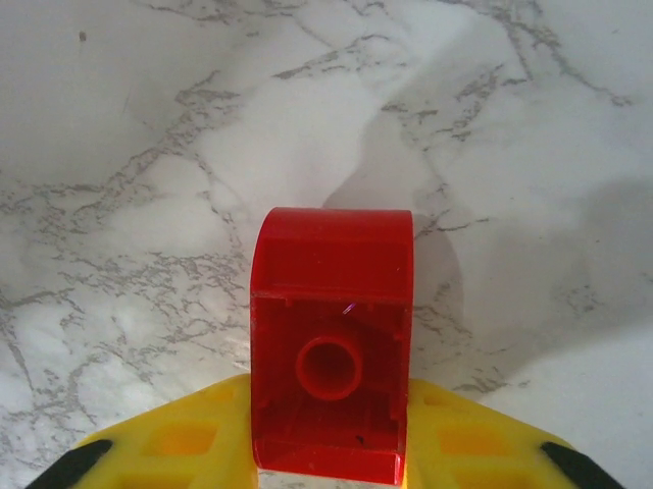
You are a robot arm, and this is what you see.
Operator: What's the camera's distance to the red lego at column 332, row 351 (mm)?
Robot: Approximately 80 millimetres.
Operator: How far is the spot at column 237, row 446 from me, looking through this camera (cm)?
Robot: The spot at column 237, row 446 sits about 6.4 centimetres away.
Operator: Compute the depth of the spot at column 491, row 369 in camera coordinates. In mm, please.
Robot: Looks like 96 millimetres.
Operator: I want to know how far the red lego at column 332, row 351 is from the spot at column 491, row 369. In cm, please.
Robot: Roughly 4.3 centimetres.
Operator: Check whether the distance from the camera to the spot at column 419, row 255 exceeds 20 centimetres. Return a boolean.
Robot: False
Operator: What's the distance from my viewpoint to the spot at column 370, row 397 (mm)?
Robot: It's about 79 millimetres away.
